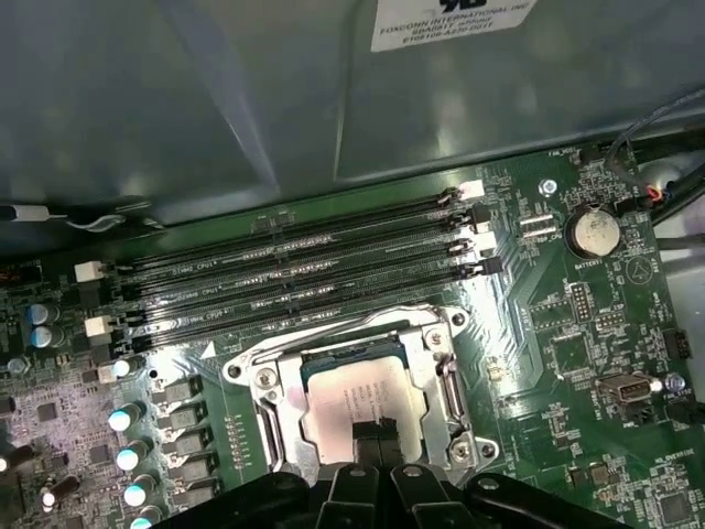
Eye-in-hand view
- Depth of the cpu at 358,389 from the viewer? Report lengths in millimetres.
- Around 171 mm.
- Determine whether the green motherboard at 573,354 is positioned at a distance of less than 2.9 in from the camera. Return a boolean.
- False
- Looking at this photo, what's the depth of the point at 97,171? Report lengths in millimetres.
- 117 mm, roughly.
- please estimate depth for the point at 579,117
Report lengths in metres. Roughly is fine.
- 0.16 m or so.
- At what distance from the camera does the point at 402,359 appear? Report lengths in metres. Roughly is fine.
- 0.17 m from the camera.
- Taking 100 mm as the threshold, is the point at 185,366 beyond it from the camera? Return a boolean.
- True
